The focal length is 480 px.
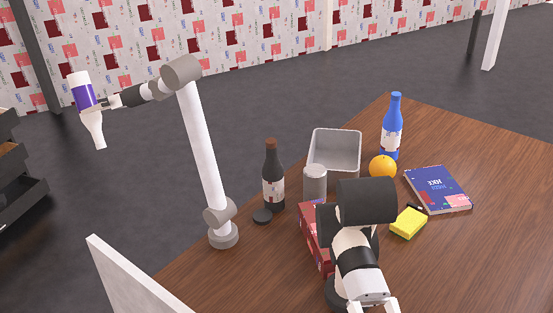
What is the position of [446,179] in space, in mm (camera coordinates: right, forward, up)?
(505, 1425, -69)

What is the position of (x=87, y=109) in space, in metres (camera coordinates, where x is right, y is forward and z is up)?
(-0.541, 1.376, 0.134)

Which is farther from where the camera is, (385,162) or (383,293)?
(385,162)

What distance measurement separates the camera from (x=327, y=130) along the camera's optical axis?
155.6 centimetres

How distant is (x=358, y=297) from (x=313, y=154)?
0.792 metres

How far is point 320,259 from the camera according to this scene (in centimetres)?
115.5

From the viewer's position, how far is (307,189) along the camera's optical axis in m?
1.332

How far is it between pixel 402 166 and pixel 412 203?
7.24 inches

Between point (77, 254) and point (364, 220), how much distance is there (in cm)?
190.6

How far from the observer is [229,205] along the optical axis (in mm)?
1220

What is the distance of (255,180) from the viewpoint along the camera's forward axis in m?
2.728

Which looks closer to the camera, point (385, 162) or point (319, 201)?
point (319, 201)

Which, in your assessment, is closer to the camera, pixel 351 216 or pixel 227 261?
pixel 351 216

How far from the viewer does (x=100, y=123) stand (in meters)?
1.424

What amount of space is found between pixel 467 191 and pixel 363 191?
71.8cm

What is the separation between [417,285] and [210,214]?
20.91 inches

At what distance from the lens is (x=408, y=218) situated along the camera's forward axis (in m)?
1.287

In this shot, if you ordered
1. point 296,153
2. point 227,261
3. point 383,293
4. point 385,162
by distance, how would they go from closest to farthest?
1. point 383,293
2. point 227,261
3. point 385,162
4. point 296,153

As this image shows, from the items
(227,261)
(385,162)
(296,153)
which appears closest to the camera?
(227,261)

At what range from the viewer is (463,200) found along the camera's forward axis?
1.349 metres

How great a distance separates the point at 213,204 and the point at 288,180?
0.349 metres

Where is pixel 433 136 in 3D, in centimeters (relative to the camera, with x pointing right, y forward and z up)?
(53.6, 163.9, 6.8)

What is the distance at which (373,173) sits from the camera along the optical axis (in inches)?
56.15
